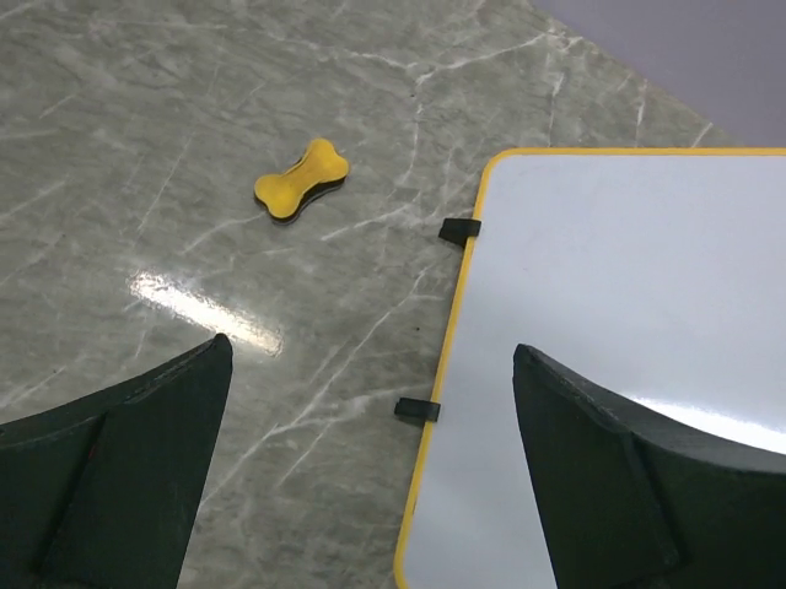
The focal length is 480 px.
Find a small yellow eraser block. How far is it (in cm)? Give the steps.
Pixel: (321, 172)
Endpoints: (265, 207), (337, 155)
Size in pixels = sqrt((337 - 265)^2 + (207 - 155)^2) = 89 px
Physical size ≈ 7.0 cm
Depth = focal length * physical size / size in pixels = 480 * 7.0 / 89 = 37.8 cm
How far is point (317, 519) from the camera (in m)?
0.338
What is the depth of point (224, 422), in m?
0.334
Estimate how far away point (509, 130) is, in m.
0.452
